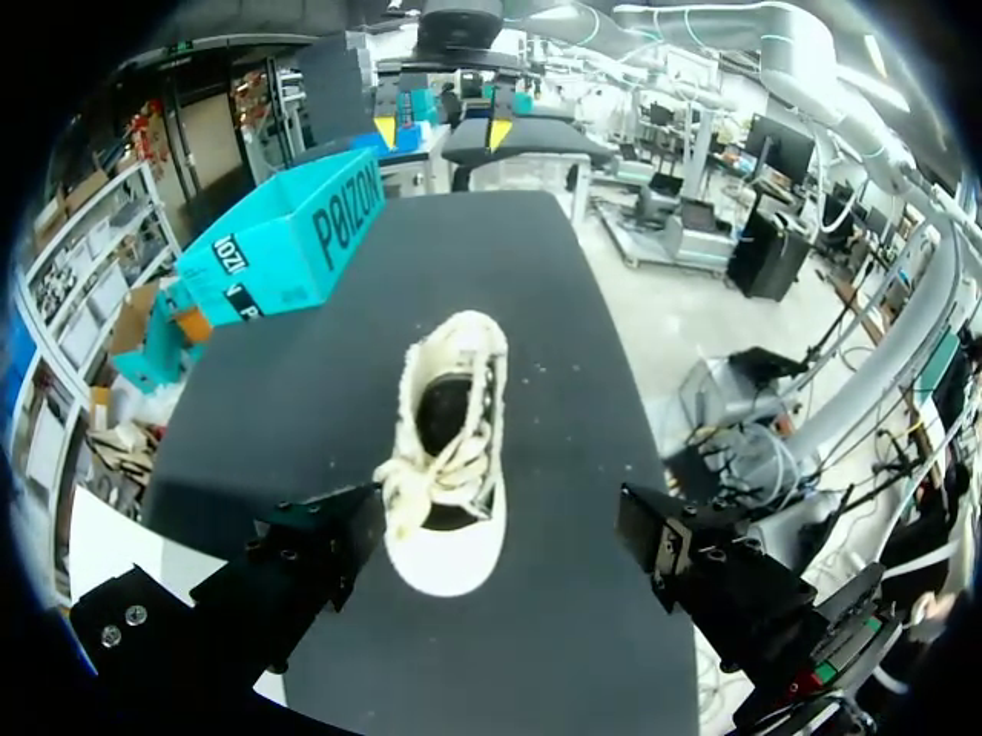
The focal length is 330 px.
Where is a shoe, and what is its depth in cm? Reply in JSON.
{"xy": [441, 479], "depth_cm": 20.1}
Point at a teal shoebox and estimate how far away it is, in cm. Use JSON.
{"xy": [273, 256], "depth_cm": 34.5}
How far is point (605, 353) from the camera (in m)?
0.375
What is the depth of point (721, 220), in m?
1.698
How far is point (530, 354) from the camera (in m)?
0.369
